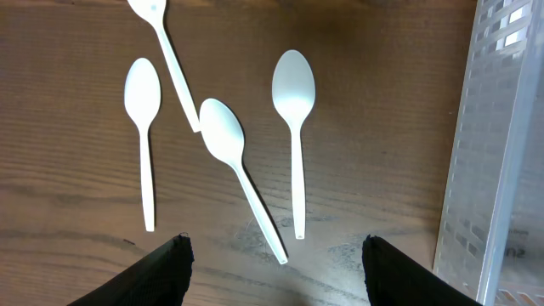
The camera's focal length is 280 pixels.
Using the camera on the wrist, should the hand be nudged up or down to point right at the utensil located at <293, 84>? Up.
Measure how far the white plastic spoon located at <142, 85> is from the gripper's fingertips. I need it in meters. 0.229 metres.
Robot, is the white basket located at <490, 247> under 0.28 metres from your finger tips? Yes.
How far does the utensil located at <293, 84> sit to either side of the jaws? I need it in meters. Right by 0.017 metres.
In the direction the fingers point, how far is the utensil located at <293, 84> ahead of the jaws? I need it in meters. 0.172 metres.
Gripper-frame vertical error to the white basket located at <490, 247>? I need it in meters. Down by 0.043 metres.
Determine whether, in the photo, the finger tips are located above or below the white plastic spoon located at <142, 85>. Below.
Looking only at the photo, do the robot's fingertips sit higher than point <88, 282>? Yes.
